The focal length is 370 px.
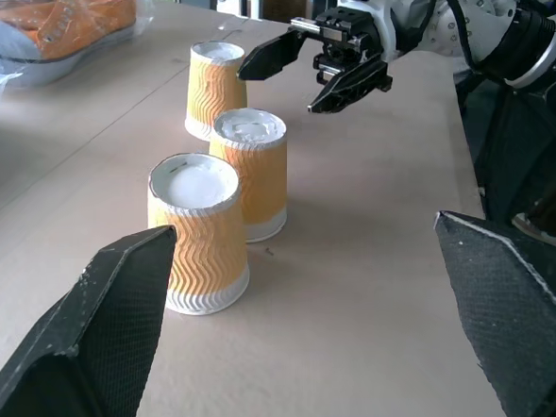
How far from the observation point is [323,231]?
31.1 centimetres

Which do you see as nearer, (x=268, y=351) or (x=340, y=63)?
(x=268, y=351)

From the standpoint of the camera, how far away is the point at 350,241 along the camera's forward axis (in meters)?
0.31

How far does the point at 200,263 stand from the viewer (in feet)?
0.71

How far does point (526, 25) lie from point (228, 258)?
1.054 feet

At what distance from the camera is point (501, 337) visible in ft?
0.24

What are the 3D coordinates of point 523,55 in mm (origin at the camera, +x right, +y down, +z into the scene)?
(219, -137, 330)

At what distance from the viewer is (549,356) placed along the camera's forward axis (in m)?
0.06

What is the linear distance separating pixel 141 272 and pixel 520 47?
0.38m

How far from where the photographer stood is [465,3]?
1.021 ft

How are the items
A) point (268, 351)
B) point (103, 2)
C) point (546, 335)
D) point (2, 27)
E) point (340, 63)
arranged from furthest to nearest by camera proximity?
point (103, 2), point (2, 27), point (340, 63), point (268, 351), point (546, 335)

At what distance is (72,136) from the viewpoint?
372 mm

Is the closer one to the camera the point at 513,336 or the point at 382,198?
the point at 513,336

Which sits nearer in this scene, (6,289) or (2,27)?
(6,289)

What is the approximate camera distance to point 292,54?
1.067 feet

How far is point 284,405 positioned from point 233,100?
278 millimetres

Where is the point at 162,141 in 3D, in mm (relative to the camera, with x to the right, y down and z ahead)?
(-119, -69, 382)

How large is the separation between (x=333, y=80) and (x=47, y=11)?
0.39 metres

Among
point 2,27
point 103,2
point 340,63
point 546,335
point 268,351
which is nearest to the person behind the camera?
point 546,335

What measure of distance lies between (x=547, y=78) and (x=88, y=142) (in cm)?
44.0

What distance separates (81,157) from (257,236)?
0.634ft

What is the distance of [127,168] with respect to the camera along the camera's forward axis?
34.5 centimetres

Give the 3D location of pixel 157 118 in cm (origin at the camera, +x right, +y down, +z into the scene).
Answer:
(-13.5, -10.1, 41.3)
